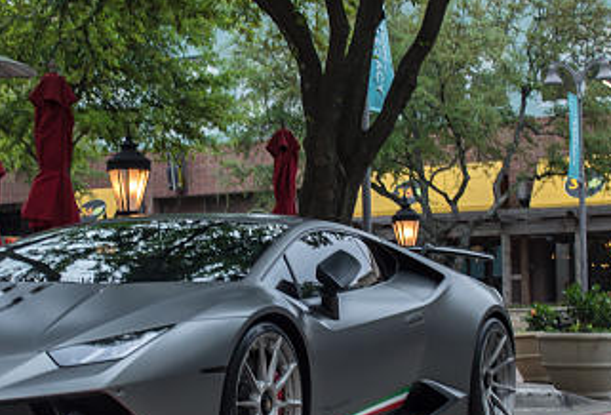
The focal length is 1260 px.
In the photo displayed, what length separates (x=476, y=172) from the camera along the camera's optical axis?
1314 inches

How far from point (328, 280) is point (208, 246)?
0.62m

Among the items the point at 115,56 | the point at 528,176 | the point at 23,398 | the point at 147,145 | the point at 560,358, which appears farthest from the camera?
the point at 528,176

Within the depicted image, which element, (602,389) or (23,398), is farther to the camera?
(602,389)

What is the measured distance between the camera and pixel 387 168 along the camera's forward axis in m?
28.7

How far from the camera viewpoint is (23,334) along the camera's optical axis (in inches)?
202

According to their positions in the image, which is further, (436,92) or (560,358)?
(436,92)

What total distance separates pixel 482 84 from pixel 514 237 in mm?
8216

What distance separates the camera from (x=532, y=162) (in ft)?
103

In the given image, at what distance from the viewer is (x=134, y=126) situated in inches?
953

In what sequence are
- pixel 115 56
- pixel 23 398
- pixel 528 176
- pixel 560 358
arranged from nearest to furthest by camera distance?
pixel 23 398 < pixel 560 358 < pixel 115 56 < pixel 528 176

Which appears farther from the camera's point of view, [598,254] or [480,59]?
[598,254]

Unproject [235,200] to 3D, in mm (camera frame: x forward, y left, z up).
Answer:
(39807, 2233, 211)

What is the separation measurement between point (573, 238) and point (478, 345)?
27.4 meters

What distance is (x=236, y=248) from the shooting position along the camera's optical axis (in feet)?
20.3

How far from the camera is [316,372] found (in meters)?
6.01

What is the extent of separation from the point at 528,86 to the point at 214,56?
7.25 m

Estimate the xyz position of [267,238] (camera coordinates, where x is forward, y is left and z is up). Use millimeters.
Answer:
(6360, 193, -159)

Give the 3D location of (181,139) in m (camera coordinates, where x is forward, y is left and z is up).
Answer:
(25.61, 2.52, 1.38)

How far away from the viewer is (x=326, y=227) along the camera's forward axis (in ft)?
22.6

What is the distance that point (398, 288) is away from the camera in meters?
7.13

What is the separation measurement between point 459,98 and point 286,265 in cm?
2185

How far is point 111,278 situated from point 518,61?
23.5 m
